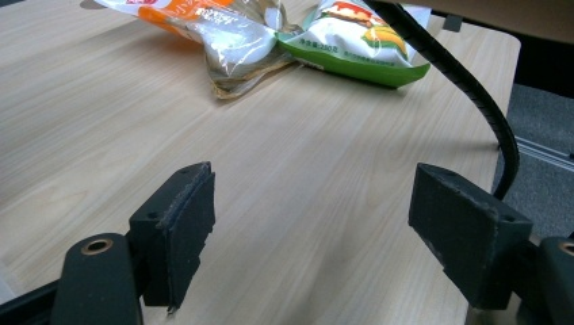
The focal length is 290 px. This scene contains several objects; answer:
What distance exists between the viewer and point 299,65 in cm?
31.1

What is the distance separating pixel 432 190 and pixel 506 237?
2.6 centimetres

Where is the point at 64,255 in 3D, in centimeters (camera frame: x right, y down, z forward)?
(-13.1, 5.4, 17.1)

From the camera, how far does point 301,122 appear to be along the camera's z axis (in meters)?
0.252

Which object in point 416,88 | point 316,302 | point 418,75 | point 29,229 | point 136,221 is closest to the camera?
point 136,221

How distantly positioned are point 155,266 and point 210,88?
0.235 metres

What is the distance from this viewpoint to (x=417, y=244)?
7.16 inches

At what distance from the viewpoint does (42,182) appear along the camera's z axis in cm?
20.4

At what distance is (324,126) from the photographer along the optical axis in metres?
0.250

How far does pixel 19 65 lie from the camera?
0.297 metres

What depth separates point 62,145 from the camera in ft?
0.746

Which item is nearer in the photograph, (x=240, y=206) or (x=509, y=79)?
(x=240, y=206)

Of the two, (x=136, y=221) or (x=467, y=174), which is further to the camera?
(x=467, y=174)

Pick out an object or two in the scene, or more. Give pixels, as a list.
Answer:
- black cable (475, 95)

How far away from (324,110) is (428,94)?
10.8cm

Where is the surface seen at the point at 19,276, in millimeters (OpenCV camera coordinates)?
(-148, 63, 162)

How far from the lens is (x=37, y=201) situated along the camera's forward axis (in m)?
0.194

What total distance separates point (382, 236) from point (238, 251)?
0.090m
